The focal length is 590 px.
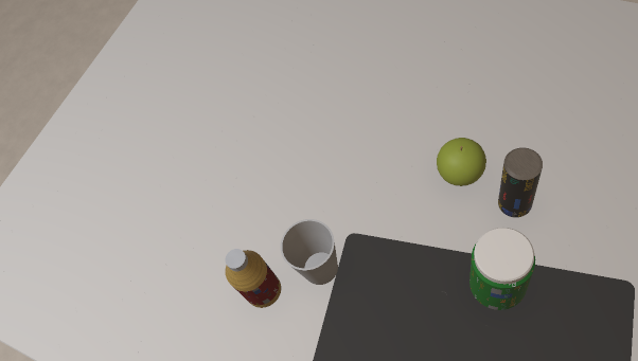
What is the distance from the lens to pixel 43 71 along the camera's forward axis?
250.8 cm

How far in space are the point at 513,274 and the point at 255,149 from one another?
0.533 meters

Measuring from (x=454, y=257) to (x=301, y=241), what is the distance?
242 mm

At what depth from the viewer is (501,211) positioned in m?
0.943

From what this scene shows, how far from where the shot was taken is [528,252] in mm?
775

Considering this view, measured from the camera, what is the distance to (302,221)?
2.932ft

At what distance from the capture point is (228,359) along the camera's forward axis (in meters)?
0.922

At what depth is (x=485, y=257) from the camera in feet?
2.571

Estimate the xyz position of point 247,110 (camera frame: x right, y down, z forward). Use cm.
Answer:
(-13.8, -13.5, 115.1)

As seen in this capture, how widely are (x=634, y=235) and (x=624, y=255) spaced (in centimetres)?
3.7

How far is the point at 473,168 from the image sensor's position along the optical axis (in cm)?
92.9

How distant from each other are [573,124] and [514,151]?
0.723 ft

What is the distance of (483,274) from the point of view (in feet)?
2.565

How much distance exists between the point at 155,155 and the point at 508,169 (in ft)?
2.165

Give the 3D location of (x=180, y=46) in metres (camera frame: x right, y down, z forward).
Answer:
(-0.293, -0.285, 1.271)

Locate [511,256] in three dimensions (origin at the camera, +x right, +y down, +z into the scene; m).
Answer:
(0.255, 0.101, 0.777)

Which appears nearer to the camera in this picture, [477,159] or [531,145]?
[477,159]

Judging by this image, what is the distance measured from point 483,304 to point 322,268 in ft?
0.806

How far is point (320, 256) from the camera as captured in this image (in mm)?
968
